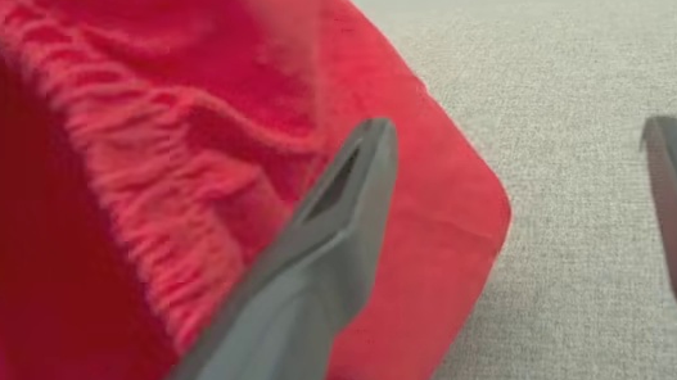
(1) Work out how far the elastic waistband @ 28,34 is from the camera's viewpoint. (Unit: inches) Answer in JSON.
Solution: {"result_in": 4.0}
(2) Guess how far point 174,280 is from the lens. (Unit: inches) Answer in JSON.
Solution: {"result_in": 4.3}
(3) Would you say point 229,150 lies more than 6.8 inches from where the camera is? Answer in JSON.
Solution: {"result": false}
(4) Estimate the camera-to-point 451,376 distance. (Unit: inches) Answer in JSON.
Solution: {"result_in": 8.7}
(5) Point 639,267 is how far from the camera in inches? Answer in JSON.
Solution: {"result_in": 8.7}
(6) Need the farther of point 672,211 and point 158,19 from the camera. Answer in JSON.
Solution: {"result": "point 158,19"}
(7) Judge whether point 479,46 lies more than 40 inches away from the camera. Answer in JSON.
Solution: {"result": false}
